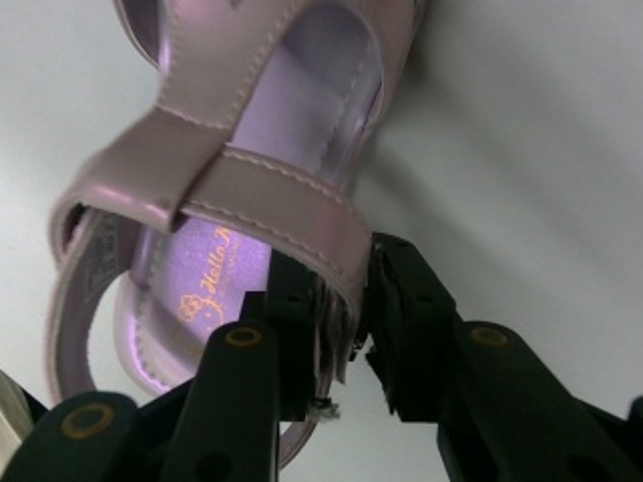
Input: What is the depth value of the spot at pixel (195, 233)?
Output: 10.9 cm
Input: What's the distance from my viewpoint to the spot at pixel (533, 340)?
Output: 13.9 cm
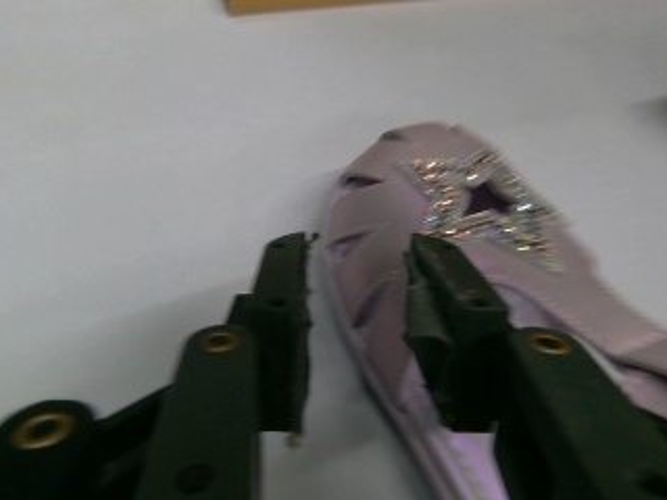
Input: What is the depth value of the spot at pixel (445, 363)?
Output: 7.9 cm
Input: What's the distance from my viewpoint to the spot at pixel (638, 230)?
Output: 18.5 cm
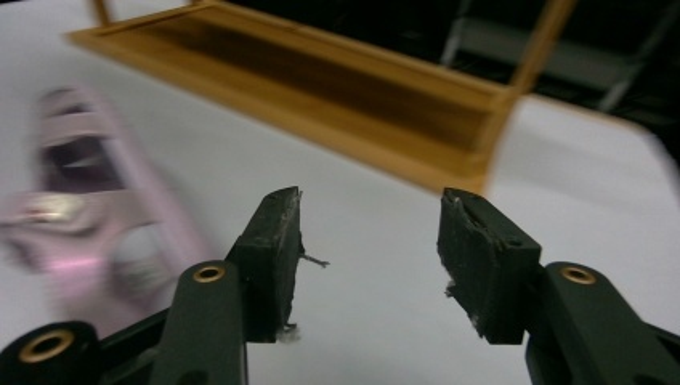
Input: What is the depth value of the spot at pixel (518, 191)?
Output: 28.0 cm
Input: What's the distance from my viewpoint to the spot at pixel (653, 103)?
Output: 171.2 cm
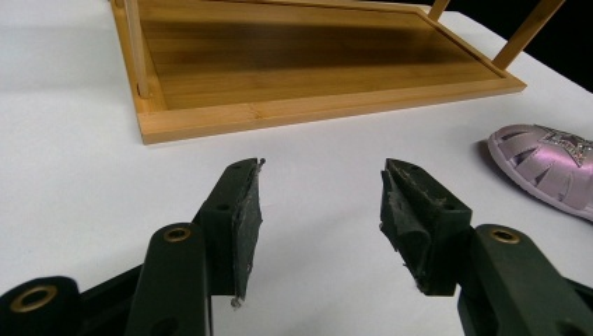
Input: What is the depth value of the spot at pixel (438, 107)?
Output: 32.2 cm
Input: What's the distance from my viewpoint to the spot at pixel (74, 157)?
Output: 17.4 cm
